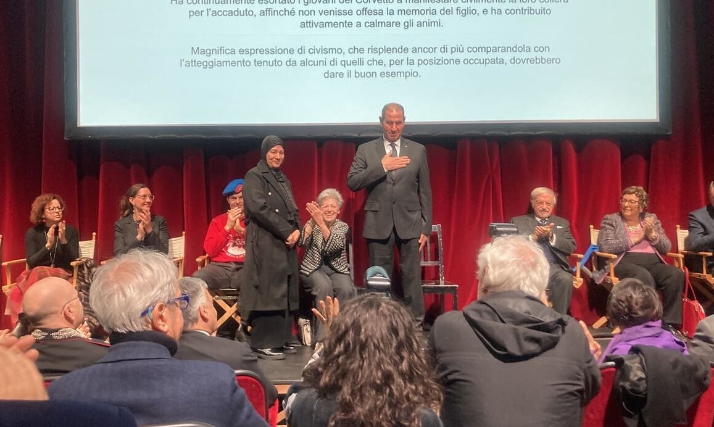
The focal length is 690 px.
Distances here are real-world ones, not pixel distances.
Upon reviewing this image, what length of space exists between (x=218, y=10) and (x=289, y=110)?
78cm

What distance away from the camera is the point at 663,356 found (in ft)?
5.80

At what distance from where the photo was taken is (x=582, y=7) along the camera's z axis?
446 centimetres

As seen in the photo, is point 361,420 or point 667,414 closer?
point 361,420

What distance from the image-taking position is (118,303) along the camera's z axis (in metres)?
1.51

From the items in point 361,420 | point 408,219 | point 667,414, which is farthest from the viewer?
point 408,219

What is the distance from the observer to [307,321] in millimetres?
4281

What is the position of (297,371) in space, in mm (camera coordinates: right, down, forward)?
(-305, 807, 3499)

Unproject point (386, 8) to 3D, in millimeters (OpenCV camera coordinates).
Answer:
(191, -1320, 4430)

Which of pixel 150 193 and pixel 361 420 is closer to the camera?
pixel 361 420

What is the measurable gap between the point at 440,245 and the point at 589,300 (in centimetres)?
113

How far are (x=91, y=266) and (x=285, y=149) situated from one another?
1.46 metres

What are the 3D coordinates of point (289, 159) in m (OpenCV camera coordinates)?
(-0.46, -0.37, 4.73)

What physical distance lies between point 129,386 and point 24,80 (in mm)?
4097

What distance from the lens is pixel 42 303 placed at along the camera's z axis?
2.07m

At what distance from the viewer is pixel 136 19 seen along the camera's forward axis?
174 inches

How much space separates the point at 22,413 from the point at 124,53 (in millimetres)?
4215

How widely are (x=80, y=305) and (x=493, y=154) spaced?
322cm

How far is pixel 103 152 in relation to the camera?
469 cm

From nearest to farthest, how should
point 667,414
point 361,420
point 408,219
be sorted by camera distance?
point 361,420, point 667,414, point 408,219

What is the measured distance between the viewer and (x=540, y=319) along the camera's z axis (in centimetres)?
161

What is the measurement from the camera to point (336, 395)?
1336 mm
